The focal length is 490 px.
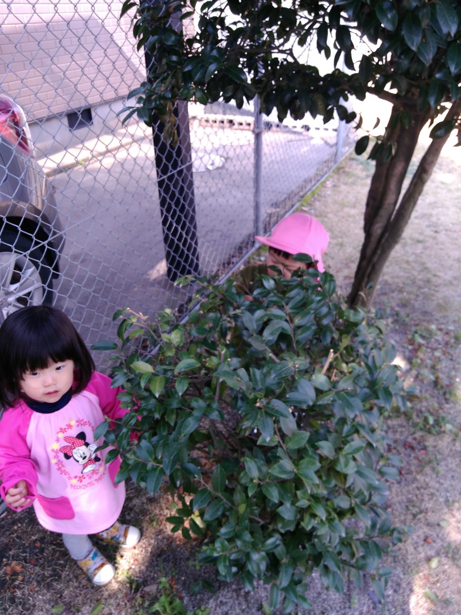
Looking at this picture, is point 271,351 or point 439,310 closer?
point 271,351

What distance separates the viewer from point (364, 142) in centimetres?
189

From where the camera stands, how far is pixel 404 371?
9.41 feet

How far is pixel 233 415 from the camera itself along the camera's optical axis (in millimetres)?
1996

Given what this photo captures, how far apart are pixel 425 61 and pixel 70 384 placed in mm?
1260

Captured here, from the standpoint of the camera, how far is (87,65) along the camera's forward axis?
662 centimetres

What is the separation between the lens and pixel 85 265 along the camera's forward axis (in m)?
3.90

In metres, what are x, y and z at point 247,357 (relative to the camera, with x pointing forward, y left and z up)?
(1.55, -0.05, -0.16)

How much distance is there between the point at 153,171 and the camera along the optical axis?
6.54m

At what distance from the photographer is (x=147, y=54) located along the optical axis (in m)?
2.35

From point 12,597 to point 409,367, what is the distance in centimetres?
229

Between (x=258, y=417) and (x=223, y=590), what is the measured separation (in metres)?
0.98

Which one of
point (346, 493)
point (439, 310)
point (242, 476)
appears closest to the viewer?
point (242, 476)

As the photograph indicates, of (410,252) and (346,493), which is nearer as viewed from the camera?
(346,493)

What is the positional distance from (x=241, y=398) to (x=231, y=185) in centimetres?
452

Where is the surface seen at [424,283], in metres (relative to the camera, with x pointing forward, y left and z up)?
(3.75, -1.50, 0.19)

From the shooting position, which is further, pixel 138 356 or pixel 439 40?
pixel 138 356

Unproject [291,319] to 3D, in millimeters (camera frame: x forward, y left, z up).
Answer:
(1537, -191, -38)

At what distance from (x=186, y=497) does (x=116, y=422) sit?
2.61 ft

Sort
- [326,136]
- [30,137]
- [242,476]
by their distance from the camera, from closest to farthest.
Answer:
[242,476] < [30,137] < [326,136]

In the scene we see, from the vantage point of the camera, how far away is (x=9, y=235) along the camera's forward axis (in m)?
2.51

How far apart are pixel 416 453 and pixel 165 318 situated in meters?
1.53

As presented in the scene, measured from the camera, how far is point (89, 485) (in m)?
1.62
